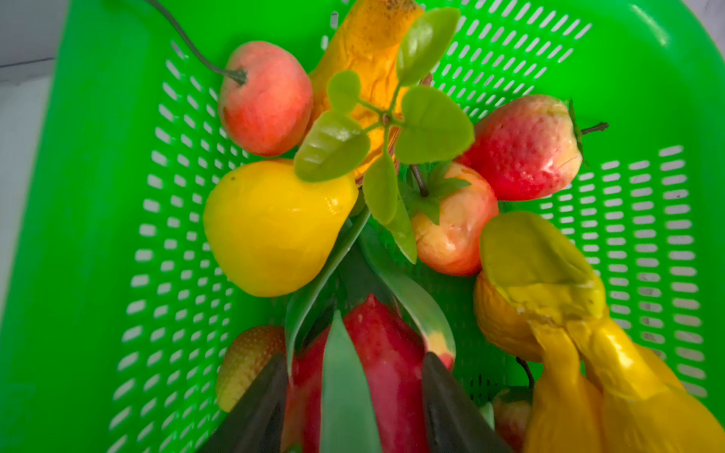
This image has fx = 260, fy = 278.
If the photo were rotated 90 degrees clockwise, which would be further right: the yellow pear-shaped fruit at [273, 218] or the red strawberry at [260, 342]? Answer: The yellow pear-shaped fruit
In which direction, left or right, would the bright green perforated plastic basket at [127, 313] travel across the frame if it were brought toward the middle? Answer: Right
